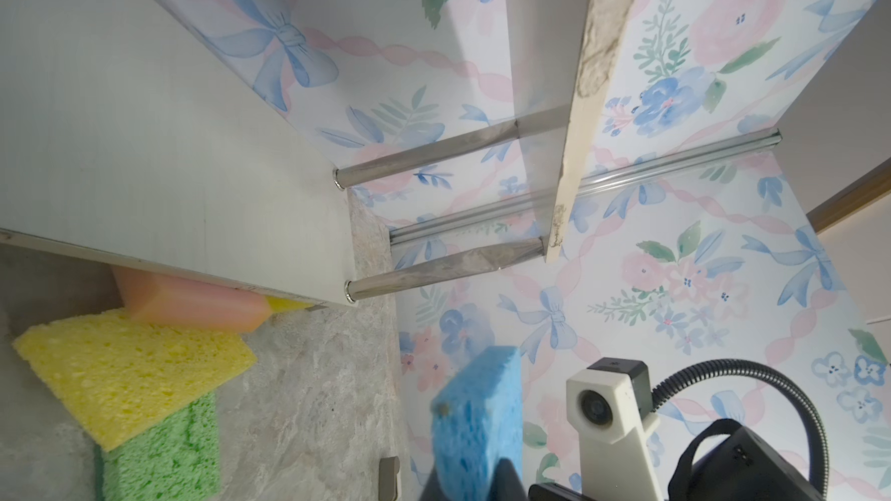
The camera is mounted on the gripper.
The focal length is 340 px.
Suppose a robot must pull the pink sponge at pixel (162, 299), not push it, so it lines up with the image centre. Which side of the pink sponge at pixel (162, 299) should the gripper hold, left or right? -> Right.
If this photo were printed on thin paper and held up to a light, would the pink sponge at pixel (162, 299) look to the right or left of the blue sponge at pixel (476, 408) when seen from the front? -> Left.
If the robot finishes with the blue sponge at pixel (476, 408) and moves on to the tan-yellow sponge at pixel (125, 370), is its sideways motion in the image to the left or right? -> Left.
In an unaltered print of this photo, which half, right or left, should you tell a friend to check for the tan-yellow sponge at pixel (125, 370)? -> Left.
A rope from the camera is just long enough to reach the tan-yellow sponge at pixel (125, 370). Would it reach the blue sponge at pixel (476, 408) too? -> Yes.
When rendering a z-buffer whose values increase with distance from the camera, which has the larger value, the blue sponge at pixel (476, 408) or the pink sponge at pixel (162, 299)? -> The pink sponge.
